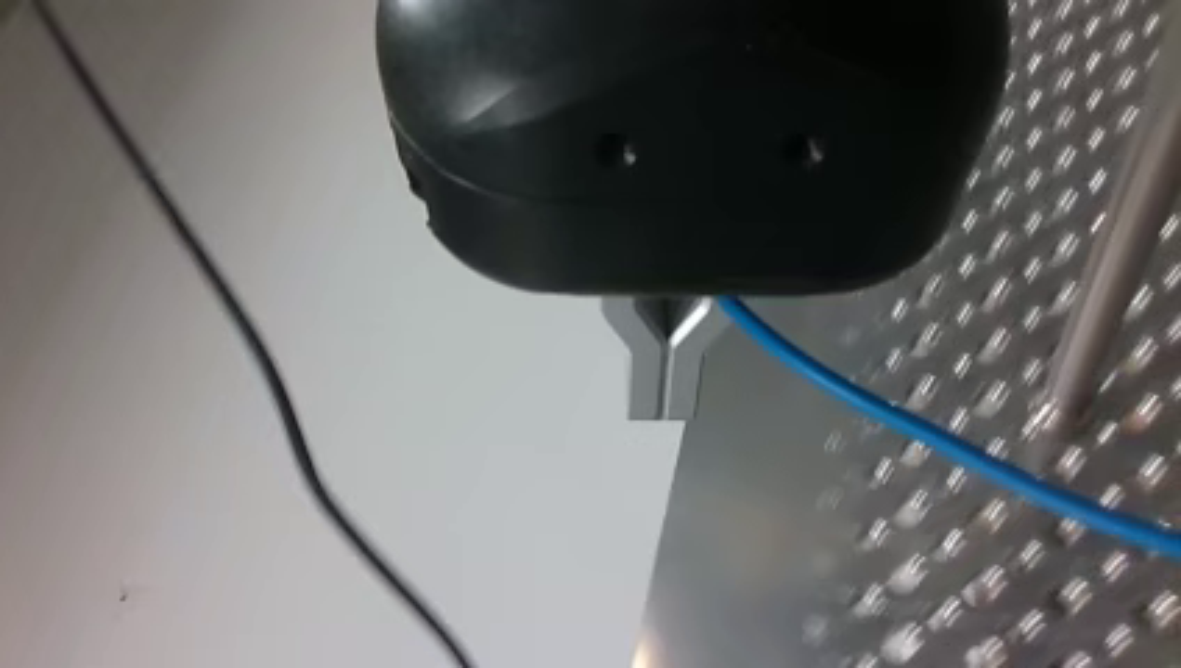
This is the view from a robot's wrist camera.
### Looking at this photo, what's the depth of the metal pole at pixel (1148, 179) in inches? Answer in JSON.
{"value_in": 6.5}

